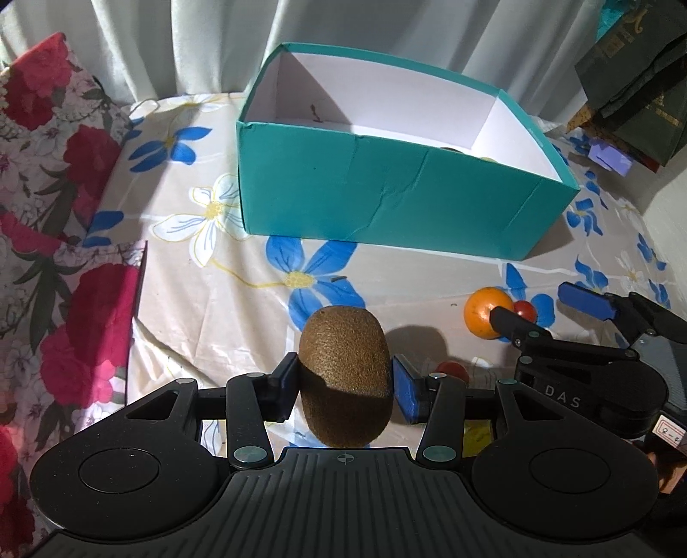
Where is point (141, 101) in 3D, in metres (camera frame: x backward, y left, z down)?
(-0.363, 0.311, -0.279)

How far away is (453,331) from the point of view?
0.821 feet

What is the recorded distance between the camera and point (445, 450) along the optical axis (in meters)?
0.063

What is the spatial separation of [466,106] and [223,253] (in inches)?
13.72

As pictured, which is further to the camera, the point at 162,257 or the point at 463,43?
the point at 463,43

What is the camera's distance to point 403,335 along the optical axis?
241 millimetres

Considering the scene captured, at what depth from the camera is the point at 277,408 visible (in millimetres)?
97

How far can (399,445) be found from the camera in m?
0.196

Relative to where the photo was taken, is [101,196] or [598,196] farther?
[598,196]

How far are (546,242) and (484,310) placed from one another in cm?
19.2

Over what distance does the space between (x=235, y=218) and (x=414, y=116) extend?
10.55 inches

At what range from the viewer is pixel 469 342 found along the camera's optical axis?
0.247 metres

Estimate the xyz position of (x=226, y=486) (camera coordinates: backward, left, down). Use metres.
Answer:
(-0.051, 0.023, 0.040)

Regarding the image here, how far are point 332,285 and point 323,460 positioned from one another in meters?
0.197

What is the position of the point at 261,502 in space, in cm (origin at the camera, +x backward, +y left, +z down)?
(-4.7, 1.5, 4.0)

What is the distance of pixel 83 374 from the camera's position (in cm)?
17.4

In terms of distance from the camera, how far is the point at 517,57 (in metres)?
0.411

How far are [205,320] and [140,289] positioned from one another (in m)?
0.065

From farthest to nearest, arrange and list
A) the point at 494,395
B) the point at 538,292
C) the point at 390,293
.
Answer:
1. the point at 538,292
2. the point at 390,293
3. the point at 494,395

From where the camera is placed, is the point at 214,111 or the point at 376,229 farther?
the point at 214,111

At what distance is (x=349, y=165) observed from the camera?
206 mm

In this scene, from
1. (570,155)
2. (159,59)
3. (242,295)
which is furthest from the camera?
(570,155)

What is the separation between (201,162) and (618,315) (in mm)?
407
